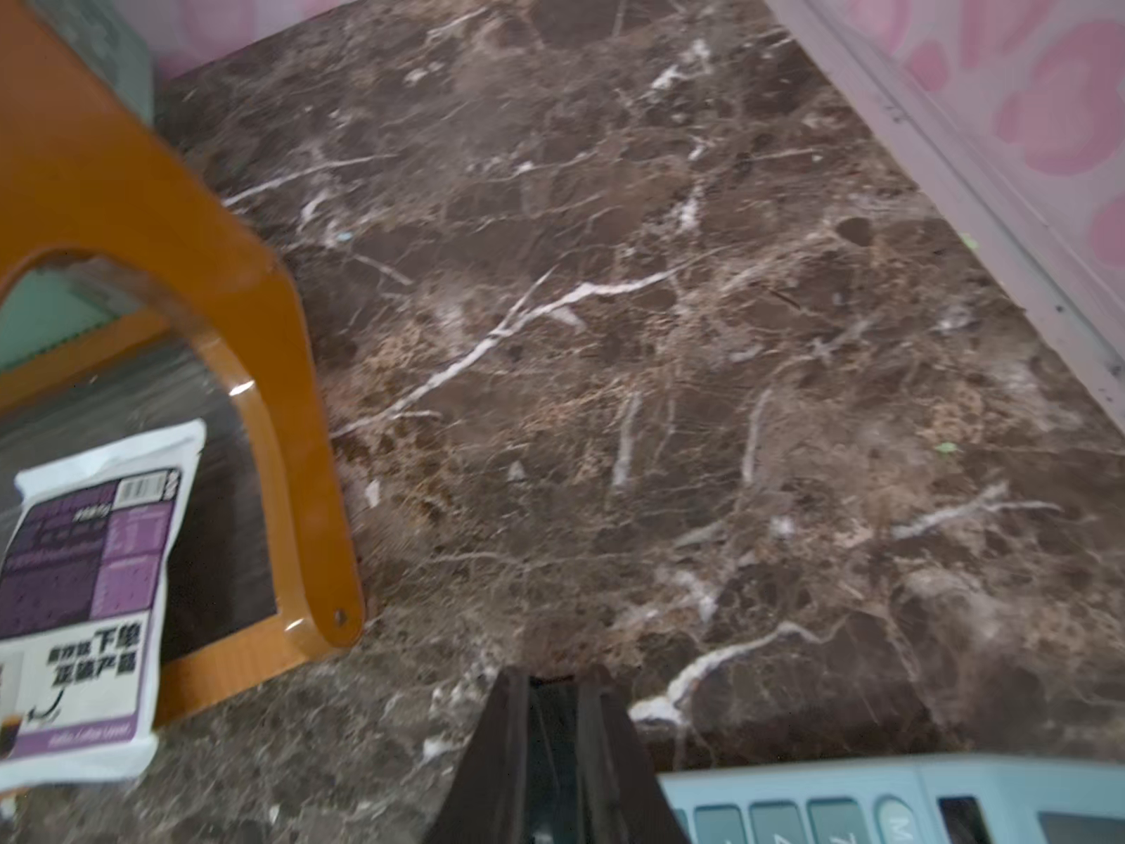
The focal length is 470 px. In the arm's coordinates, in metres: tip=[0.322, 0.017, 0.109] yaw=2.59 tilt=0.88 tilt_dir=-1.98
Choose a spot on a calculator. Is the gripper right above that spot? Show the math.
Calculator: at (937, 800)
Going straight down, the gripper lands at: (591, 667)
Error right in the picture: about 0.101 m
Error up in the picture: about -0.029 m
Picture right, in the arm's axes = (cos(yaw), sin(yaw)) = (cos(2.59), sin(2.59)) = (-0.852, 0.524)
Picture up, in the arm's axes = (-sin(yaw), cos(yaw)) = (-0.524, -0.852)
Move = error right * picture right + error up * picture up = 0.101 * (-0.852, 0.524) + (-0.029) * (-0.524, -0.852) = (-0.071, 0.078) m
Goal = tip + move = (0.322, 0.017) + (-0.071, 0.078) = (0.251, 0.095) m
Length of the move = sqrt((-0.071)^2 + 0.078^2) = 0.105 m
Lined up (within 0.02 m)? 0.105 >= 0.02, so no
